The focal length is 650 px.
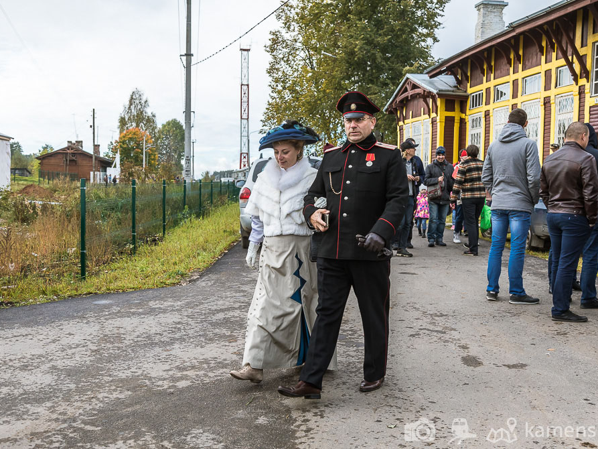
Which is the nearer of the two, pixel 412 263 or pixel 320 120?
pixel 412 263

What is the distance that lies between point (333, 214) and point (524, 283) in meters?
5.25

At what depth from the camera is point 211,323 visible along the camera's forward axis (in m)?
6.52

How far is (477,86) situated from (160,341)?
20459 mm

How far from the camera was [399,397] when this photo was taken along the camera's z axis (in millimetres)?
4270

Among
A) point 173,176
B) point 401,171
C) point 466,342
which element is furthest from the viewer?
point 173,176

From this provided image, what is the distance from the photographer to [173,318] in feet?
22.1

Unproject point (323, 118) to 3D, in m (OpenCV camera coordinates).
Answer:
(1.53, -6.74, 41.10)

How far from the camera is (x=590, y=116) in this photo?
52.4ft

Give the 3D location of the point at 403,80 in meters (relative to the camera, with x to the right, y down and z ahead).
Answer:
(4.74, -6.52, 29.33)

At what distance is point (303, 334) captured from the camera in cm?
453

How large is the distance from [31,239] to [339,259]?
818 centimetres

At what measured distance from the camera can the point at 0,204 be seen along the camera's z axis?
1560cm

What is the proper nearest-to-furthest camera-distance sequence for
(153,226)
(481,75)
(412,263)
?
(412,263) < (153,226) < (481,75)

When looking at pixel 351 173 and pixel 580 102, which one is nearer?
pixel 351 173

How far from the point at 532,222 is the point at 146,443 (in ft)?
30.5

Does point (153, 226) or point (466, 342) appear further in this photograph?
point (153, 226)

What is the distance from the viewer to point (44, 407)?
4166 millimetres

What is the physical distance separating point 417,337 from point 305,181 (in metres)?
2.11

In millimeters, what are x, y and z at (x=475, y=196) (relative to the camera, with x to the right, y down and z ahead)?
(3184, -512, 11618)

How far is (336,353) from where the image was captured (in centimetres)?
492

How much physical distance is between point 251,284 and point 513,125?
3.95 metres

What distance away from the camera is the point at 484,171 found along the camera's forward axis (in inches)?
301
